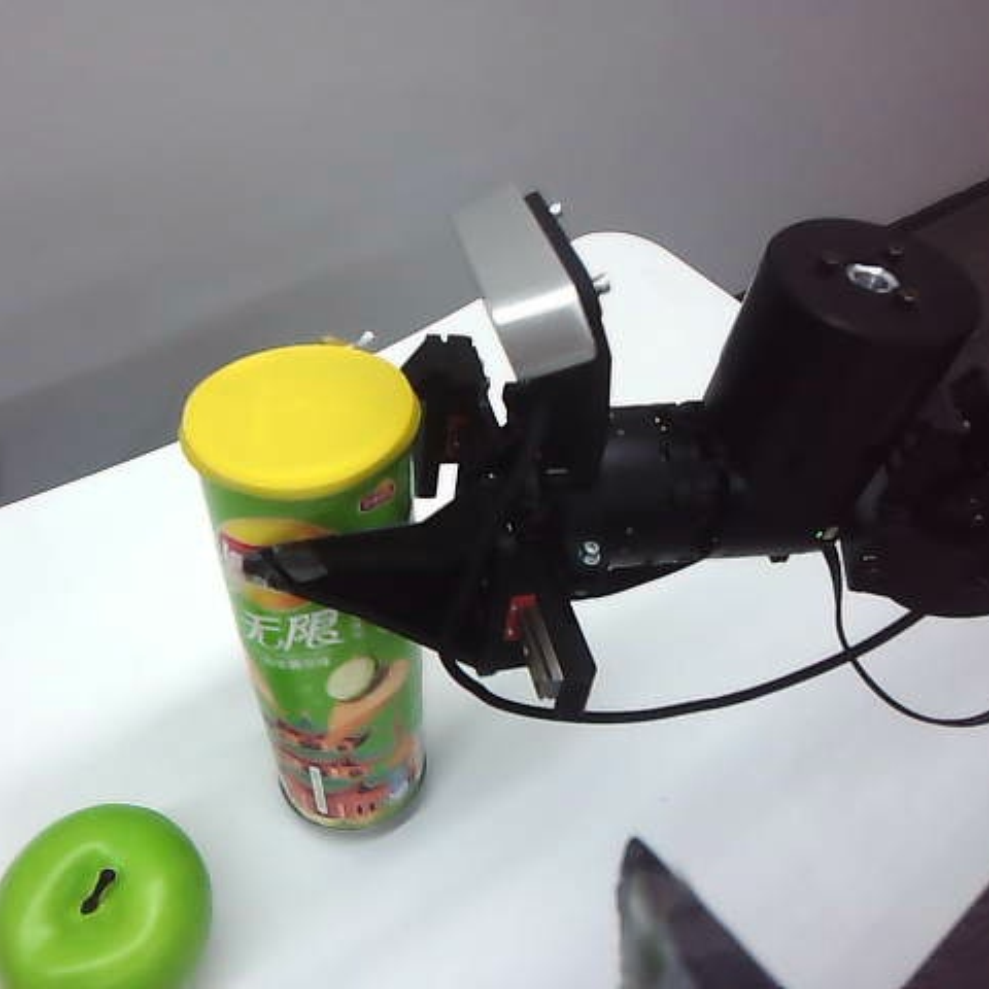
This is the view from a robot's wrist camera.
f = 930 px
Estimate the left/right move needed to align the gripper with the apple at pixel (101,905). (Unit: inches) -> left by 3.6 in
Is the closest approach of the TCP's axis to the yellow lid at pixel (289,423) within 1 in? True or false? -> false
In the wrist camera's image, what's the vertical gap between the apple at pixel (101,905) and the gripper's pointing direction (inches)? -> down by 8.4 in
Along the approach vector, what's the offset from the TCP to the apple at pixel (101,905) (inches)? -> 6.3 in
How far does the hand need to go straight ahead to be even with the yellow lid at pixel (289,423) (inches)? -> 7.2 in
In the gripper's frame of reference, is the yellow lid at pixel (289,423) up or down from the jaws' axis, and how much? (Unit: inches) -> down by 1.3 in
